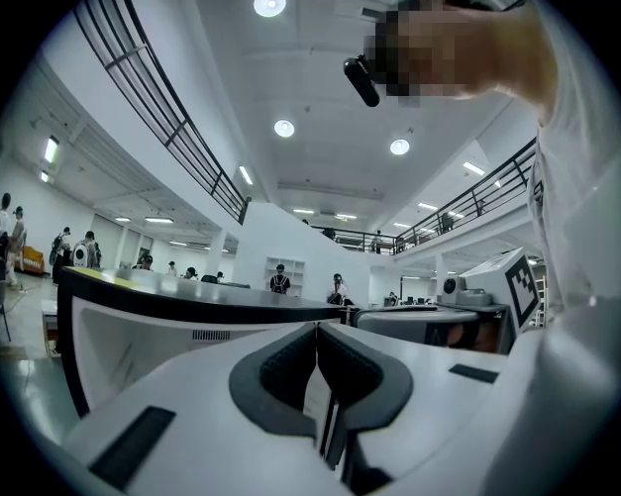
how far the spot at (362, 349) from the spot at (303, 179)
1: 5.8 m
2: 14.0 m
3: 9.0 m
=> 1
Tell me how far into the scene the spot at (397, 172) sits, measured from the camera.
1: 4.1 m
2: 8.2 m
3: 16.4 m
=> 1
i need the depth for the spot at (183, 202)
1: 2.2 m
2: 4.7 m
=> 1
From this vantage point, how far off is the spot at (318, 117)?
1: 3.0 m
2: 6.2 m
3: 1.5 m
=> 1
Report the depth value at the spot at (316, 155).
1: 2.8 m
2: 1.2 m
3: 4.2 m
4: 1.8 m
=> 3
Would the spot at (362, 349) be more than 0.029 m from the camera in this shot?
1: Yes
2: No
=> 1
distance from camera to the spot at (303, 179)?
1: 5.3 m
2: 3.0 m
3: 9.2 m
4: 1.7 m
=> 1
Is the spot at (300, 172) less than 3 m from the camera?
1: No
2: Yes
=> 1
